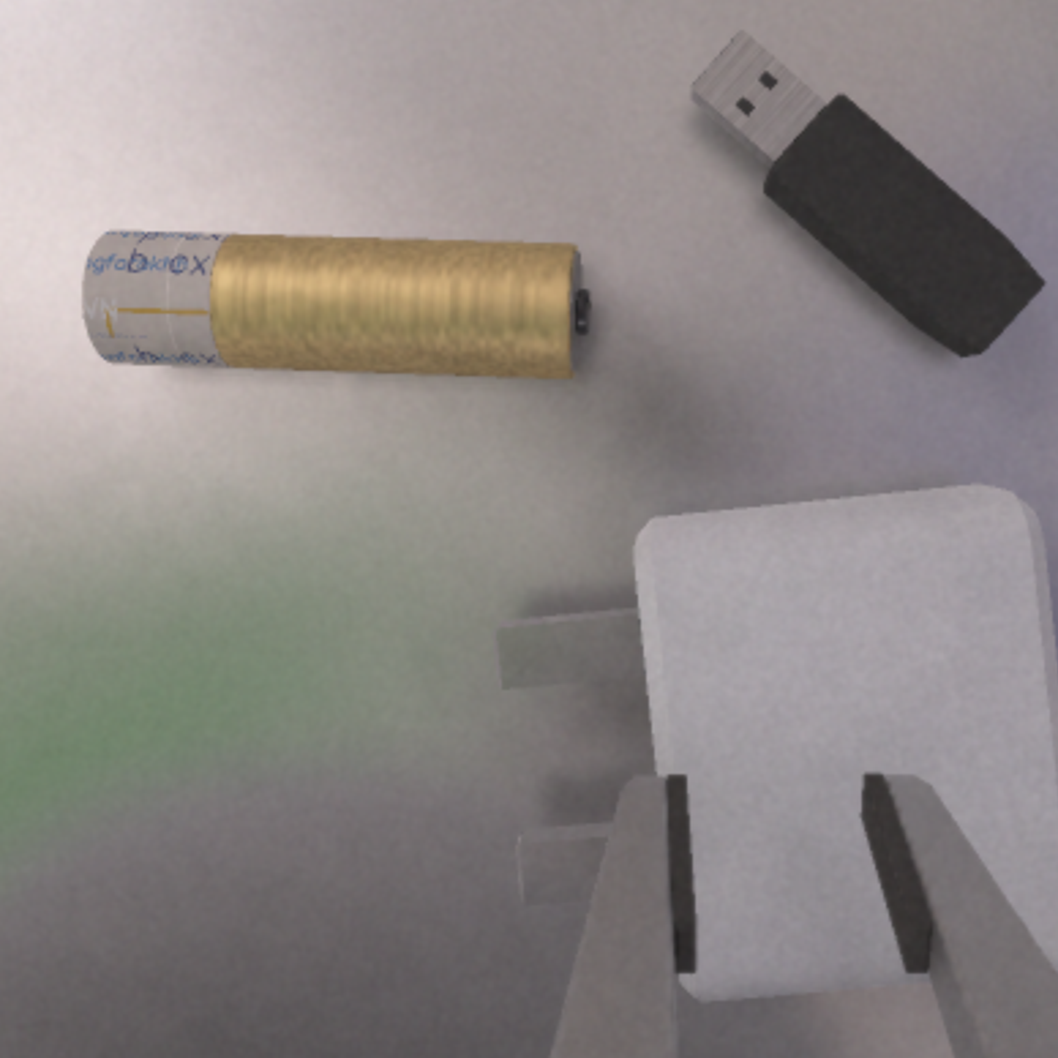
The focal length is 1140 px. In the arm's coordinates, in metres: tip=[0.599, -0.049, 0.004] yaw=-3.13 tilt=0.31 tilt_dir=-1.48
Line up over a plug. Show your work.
Plug: at (819, 702)
Spot straight below the gripper: (756, 728)
Error right in the picture ~ 0.005 m
Error up in the picture ~ 0.003 m
Picture right, in the arm's axes = (cos(yaw), sin(yaw)) = (cos(-3.13), sin(-3.13)) = (-1.000, -0.012)
Picture up, in the arm's axes = (-sin(yaw), cos(yaw)) = (0.012, -1.000)
Move = error right * picture right + error up * picture up = 0.005 * (-1.000, -0.012) + 0.003 * (0.012, -1.000) = (-0.005, -0.003) m
Target = tip + move = (0.599, -0.049) + (-0.005, -0.003) = (0.594, -0.052) m
Length of the move = sqrt((-0.005)**2 + (-0.003)**2) = 0.006 m
Lined up before moving (within 0.02 m)? 0.006 < 0.02, so yes
